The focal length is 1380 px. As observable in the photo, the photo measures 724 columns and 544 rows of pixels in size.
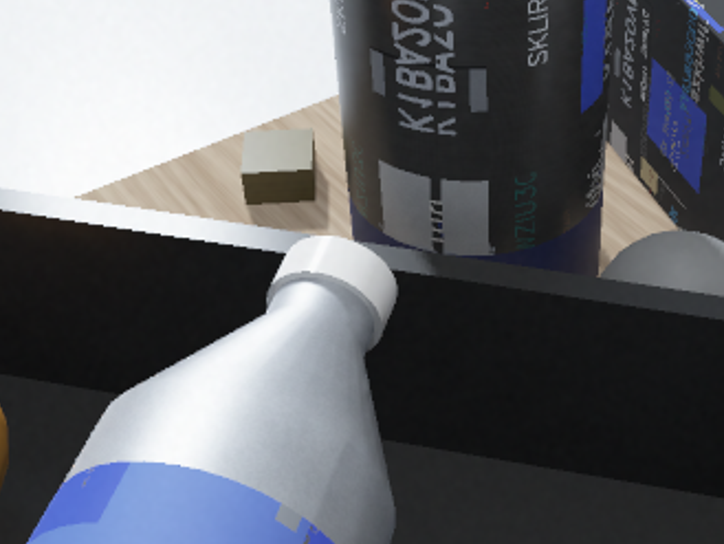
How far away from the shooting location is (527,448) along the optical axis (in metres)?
0.418

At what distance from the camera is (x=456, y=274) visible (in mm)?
383

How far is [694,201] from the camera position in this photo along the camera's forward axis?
19.08 inches

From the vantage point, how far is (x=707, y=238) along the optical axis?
418 mm

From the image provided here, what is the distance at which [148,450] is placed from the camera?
28.0 cm

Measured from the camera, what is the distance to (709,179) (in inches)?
18.43

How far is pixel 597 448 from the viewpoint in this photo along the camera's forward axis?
1.341 feet
